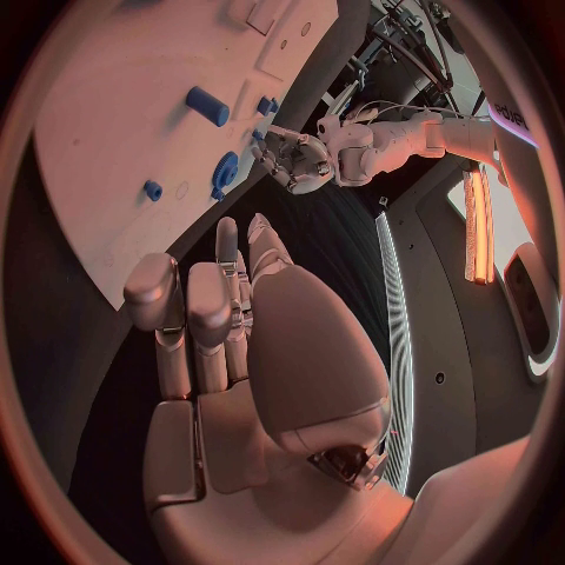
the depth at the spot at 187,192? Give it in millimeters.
Approximately 194 millimeters.
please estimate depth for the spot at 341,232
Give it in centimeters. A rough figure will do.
150 centimeters from the camera.
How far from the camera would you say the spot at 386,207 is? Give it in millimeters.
Estimated at 2544 millimeters.
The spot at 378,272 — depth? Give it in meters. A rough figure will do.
Close to 1.88 meters.
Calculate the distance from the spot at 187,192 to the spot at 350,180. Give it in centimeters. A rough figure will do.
About 31 centimeters apart.
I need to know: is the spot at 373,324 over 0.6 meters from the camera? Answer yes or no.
yes
